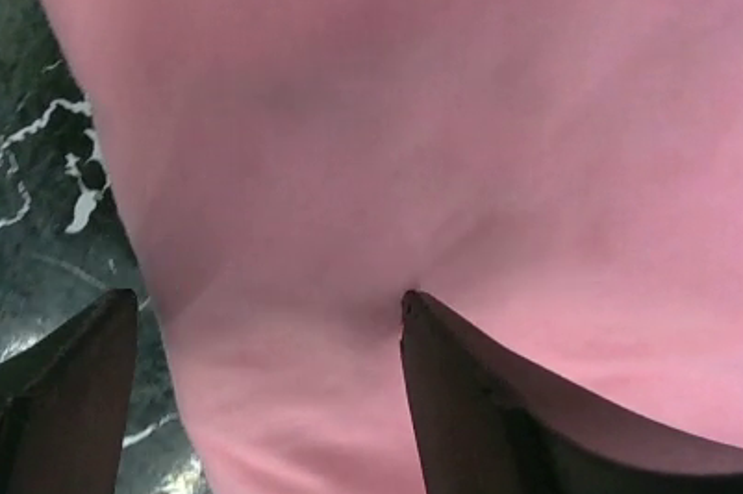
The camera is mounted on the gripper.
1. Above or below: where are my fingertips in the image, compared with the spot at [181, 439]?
above
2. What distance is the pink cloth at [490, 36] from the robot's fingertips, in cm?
6.8 centimeters
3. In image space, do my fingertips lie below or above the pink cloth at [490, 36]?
below
